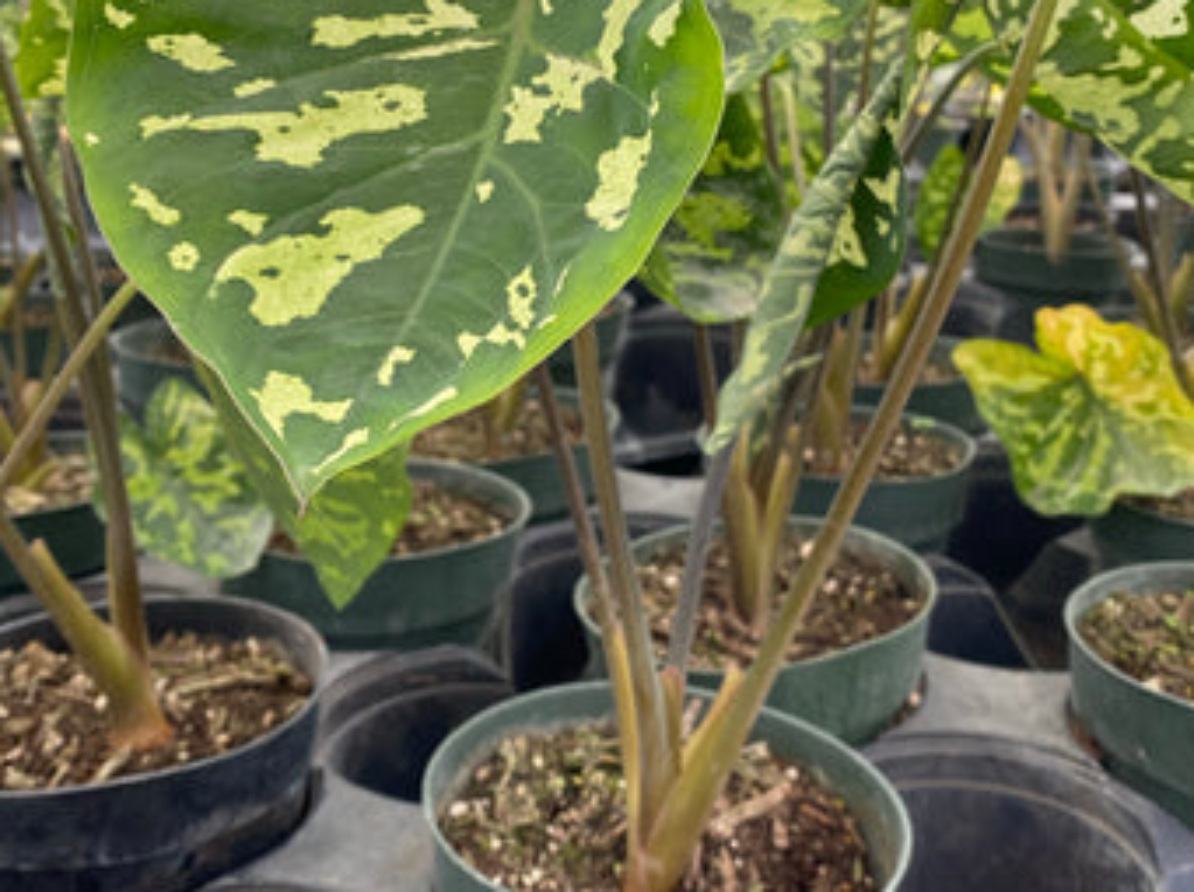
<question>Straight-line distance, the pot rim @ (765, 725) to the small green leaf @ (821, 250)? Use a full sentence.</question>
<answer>As the crow flies, the pot rim @ (765, 725) to the small green leaf @ (821, 250) is 24.6 cm.</answer>
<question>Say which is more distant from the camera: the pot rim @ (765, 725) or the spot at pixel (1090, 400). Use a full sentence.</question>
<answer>Of the pot rim @ (765, 725) and the spot at pixel (1090, 400), the one with the larger depth is the spot at pixel (1090, 400).</answer>
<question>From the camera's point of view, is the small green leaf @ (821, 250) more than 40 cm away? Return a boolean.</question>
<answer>true</answer>
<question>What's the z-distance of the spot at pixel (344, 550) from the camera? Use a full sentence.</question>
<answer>The estimated depth of the spot at pixel (344, 550) from the camera is 71.2 cm.</answer>
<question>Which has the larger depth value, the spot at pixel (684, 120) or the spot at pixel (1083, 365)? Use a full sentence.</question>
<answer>Between the spot at pixel (684, 120) and the spot at pixel (1083, 365), the one lying at greater depth is the spot at pixel (1083, 365).</answer>
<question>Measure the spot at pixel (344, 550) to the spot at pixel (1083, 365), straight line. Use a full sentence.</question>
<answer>The distance of the spot at pixel (344, 550) from the spot at pixel (1083, 365) is about 36.1 cm.</answer>
